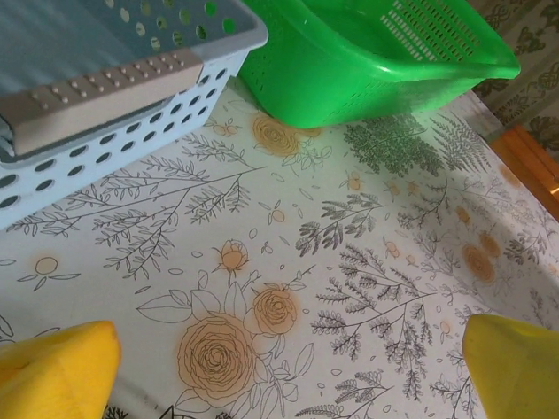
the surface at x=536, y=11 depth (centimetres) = 55.1
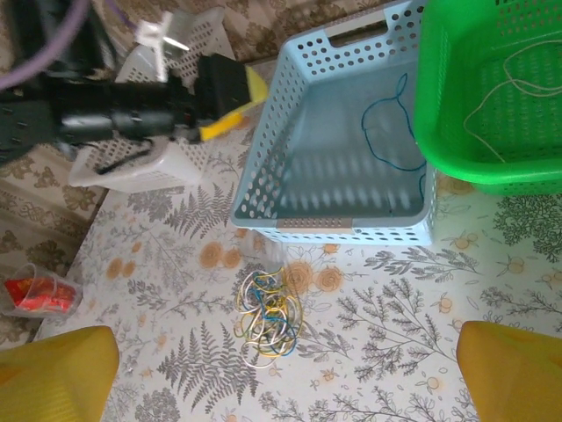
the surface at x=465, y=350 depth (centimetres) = 9.1
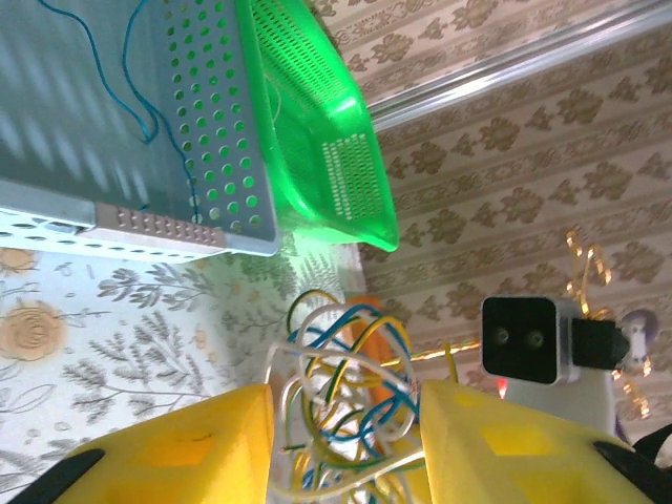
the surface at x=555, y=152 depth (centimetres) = 70.8
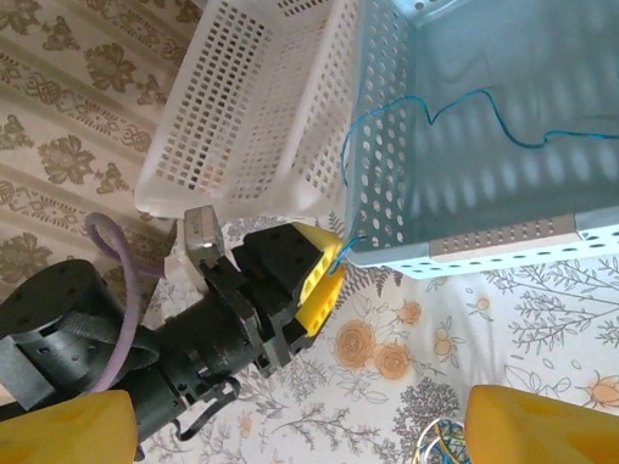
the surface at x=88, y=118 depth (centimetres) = 63.3
